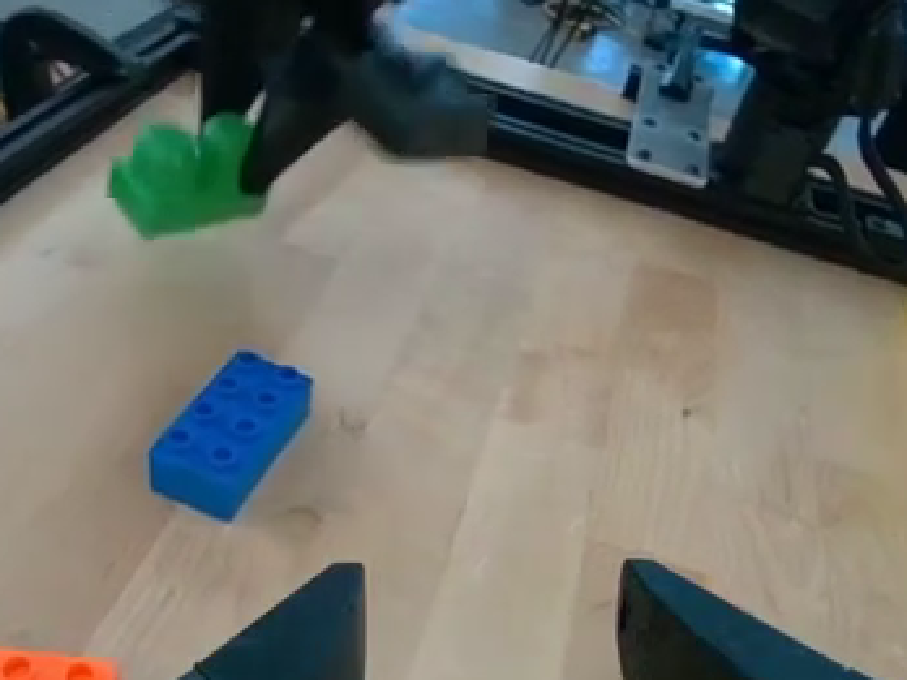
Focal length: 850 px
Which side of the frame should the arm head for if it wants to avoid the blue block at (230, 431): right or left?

right

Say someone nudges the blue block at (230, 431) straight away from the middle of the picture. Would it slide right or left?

left

